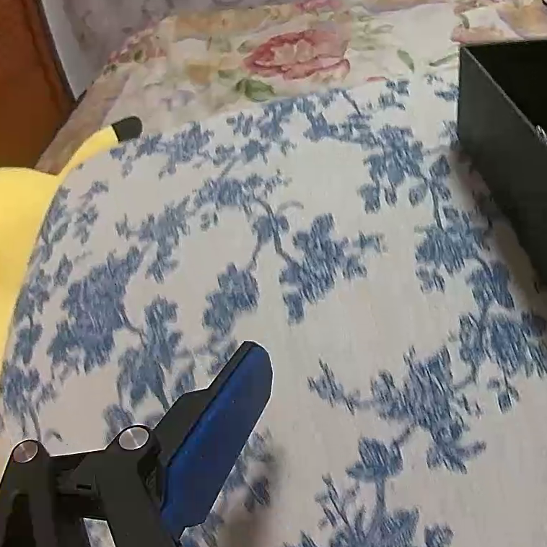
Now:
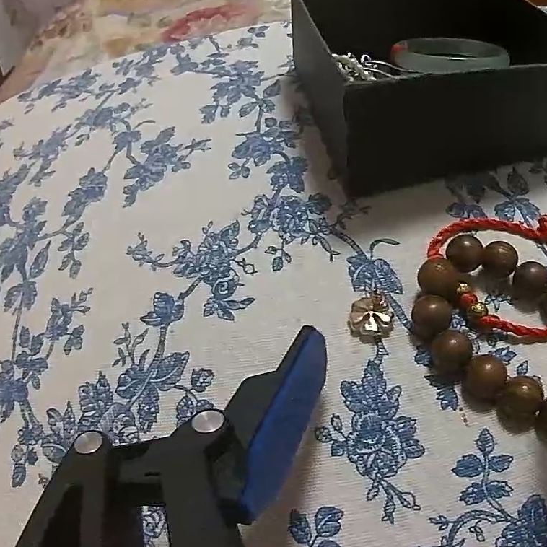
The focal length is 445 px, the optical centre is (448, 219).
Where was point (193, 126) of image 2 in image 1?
[356, 215]
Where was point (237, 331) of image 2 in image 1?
[471, 484]
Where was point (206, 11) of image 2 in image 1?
[288, 35]
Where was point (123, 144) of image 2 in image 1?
[268, 234]
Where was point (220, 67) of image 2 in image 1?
[366, 133]
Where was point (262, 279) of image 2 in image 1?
[489, 421]
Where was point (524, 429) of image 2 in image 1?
out of view
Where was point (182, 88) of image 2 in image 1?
[327, 160]
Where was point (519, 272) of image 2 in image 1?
out of view
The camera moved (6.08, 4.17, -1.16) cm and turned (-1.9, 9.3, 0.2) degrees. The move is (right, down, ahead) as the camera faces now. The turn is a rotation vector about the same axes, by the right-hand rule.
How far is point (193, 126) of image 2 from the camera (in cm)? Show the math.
In image 1: (356, 215)
Lens distortion: too large to triangulate
Depth by eye: about 20.7 cm
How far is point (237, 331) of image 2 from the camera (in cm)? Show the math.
In image 1: (471, 484)
Lens distortion: too large to triangulate
Depth by eye: about 13.8 cm
